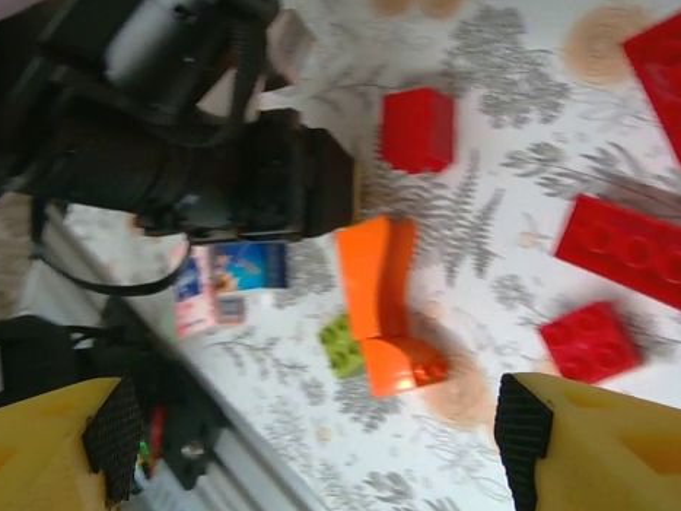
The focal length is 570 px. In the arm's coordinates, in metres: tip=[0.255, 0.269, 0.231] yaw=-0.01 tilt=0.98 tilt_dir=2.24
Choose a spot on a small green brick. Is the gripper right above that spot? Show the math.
Small green brick: at (344, 354)
Spot straight below the gripper: (652, 356)
Gap right in the picture ≈ -0.159 m
Gap up in the picture ≈ 0.001 m
Picture right, in the arm's axes = (cos(yaw), sin(yaw)) = (cos(-0.01), sin(-0.01)) = (1.000, -0.010)
Picture up, in the arm's axes = (-sin(yaw), cos(yaw)) = (0.010, 1.000)
Move = gap right × picture right + gap up × picture up = -0.159 × (1.000, -0.010) + 0.001 × (0.010, 1.000) = (-0.159, 0.003) m
Goal = tip + move = (0.255, 0.269) + (-0.159, 0.003) = (0.096, 0.272) m
Length of the move = √((-0.159)² + 0.003²) = 0.159 m
Lined up (within 0.02 m)? 0.159 ≥ 0.02, so no
